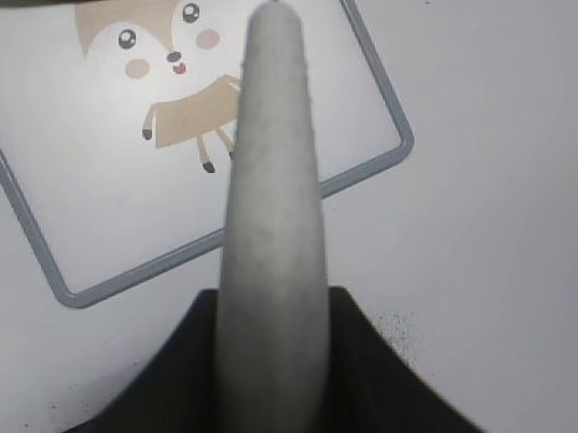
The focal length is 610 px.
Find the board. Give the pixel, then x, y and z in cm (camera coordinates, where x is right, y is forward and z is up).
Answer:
(105, 183), at (-10.3, 34.1, 1.9)

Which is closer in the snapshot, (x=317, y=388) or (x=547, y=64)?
(x=317, y=388)

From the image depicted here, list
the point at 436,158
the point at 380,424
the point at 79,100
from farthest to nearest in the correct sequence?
the point at 436,158, the point at 79,100, the point at 380,424

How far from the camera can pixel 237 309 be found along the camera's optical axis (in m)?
0.094

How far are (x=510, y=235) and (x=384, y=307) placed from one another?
9.0cm

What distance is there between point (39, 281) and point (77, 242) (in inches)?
1.25

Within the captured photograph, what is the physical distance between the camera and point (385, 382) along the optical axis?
0.084 m

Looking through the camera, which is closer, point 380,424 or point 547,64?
point 380,424

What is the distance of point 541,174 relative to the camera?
380mm

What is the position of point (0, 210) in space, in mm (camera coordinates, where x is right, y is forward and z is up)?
(-160, 339, 3)

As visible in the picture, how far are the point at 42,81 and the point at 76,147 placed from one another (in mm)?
40

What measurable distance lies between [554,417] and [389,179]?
17.9 cm

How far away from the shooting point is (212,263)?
35.6 cm

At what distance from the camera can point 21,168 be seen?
1.102 ft

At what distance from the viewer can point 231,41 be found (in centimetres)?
34.9

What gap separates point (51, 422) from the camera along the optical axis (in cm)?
34.5

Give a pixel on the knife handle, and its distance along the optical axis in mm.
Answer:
[272,183], 99 mm

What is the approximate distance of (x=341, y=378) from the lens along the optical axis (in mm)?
89

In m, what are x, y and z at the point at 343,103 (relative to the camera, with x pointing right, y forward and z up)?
(0.032, 0.358, 0.066)
